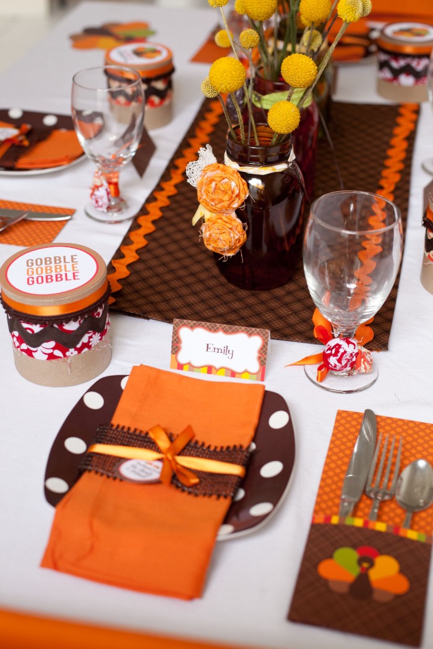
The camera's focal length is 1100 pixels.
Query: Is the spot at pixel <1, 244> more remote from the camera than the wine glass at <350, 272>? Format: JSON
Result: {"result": true}
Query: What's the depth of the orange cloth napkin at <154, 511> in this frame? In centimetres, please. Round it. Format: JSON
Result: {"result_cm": 87}
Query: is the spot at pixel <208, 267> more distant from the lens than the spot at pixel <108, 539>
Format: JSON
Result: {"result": true}
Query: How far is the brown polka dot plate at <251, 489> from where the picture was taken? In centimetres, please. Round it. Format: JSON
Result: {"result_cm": 89}
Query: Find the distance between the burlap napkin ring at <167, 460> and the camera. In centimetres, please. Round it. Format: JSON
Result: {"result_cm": 90}
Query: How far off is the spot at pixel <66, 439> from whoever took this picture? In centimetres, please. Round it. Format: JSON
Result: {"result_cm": 93}
